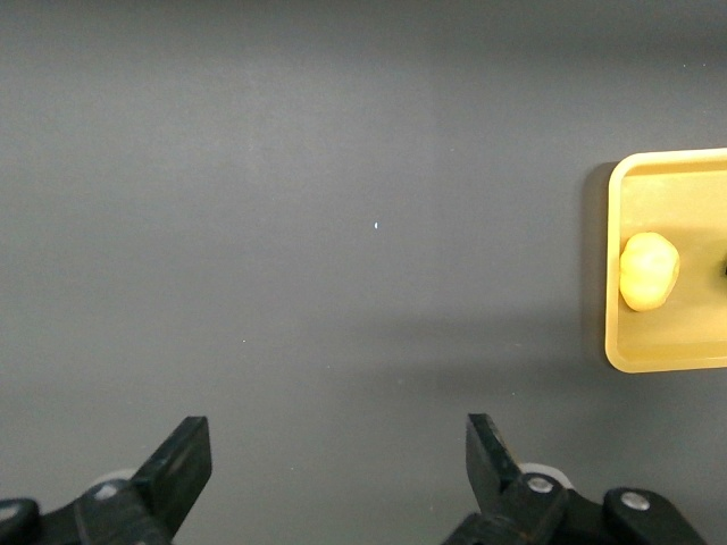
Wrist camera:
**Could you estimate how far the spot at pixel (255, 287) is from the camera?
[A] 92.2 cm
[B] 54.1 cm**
B

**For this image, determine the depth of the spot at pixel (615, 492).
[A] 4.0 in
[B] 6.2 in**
A

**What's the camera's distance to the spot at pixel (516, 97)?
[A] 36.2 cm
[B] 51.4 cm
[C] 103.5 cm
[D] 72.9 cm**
B

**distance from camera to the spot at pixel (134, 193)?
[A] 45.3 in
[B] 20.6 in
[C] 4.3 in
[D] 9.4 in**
B

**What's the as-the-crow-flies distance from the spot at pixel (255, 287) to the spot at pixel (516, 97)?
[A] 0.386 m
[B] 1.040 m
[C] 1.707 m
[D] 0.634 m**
A

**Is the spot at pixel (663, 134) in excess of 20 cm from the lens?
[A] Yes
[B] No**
A

